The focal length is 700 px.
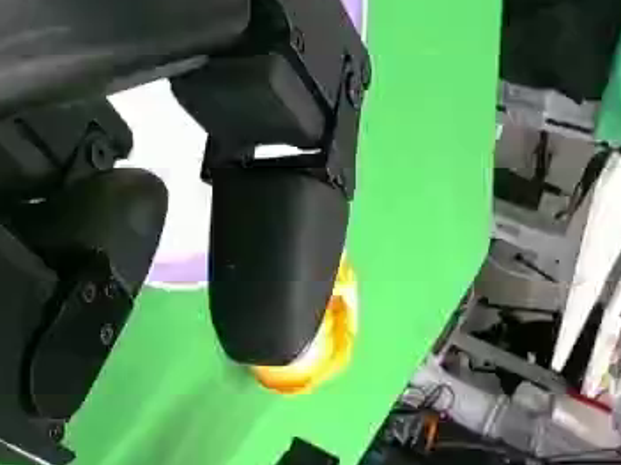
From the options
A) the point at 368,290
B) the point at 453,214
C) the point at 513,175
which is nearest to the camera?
the point at 368,290

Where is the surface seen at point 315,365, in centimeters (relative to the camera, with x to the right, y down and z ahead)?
(0.3, 8.2, 43.4)

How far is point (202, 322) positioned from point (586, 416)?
2980 millimetres

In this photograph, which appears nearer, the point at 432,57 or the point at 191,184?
the point at 191,184

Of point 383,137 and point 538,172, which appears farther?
point 538,172

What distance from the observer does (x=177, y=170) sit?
0.321 meters

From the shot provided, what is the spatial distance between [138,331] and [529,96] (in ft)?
2.991

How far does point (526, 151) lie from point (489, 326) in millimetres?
989

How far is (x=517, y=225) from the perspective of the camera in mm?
1511

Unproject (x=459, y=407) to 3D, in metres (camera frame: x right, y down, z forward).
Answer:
(0.671, 0.799, 3.225)

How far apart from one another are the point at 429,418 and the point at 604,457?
2.441 ft

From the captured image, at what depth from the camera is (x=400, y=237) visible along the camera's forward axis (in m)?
0.602

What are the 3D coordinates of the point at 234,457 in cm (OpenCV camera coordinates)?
(-5.2, 15.2, 46.9)

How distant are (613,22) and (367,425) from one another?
2.099 feet

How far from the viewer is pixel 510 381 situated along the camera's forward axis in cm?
340.2

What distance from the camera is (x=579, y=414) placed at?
9.909 feet

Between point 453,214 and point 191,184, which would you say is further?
point 453,214

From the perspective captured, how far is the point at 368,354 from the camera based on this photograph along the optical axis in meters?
0.628

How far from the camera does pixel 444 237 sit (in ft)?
2.309

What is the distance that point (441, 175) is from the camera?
63.6cm

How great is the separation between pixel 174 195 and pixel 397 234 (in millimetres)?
300

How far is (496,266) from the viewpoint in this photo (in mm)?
3754

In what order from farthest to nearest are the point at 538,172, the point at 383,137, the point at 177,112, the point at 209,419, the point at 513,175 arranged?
the point at 538,172 > the point at 513,175 > the point at 383,137 > the point at 209,419 > the point at 177,112
